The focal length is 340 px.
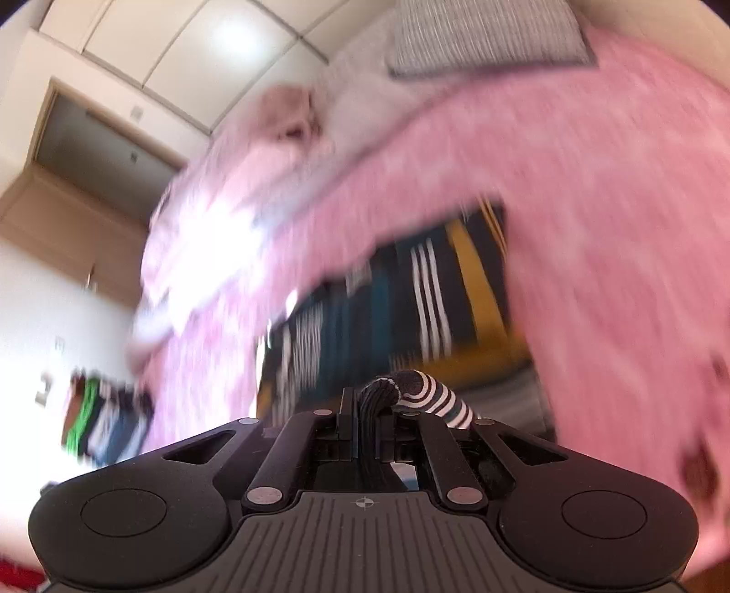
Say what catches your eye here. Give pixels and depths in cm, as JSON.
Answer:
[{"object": "blanket", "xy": [615, 228], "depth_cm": 27.5}]

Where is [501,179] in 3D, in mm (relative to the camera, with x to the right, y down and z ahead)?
(183, -177, 407)

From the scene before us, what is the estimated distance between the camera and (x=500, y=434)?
0.270 ft

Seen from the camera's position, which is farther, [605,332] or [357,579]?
[605,332]

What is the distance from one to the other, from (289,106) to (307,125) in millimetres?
96

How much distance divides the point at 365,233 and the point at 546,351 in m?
0.367

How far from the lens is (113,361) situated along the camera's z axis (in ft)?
6.402

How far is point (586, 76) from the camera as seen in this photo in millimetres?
345

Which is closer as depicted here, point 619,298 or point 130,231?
point 619,298

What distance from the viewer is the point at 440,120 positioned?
544 mm

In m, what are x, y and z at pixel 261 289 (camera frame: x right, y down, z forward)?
(-0.243, -0.050, 0.768)

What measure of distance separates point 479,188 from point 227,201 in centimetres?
57.6

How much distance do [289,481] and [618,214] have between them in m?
0.382

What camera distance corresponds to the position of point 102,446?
923 millimetres

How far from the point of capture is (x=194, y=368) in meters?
0.898

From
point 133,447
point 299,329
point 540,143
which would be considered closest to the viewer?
point 540,143

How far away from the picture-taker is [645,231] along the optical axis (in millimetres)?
249

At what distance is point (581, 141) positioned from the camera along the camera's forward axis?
333 millimetres
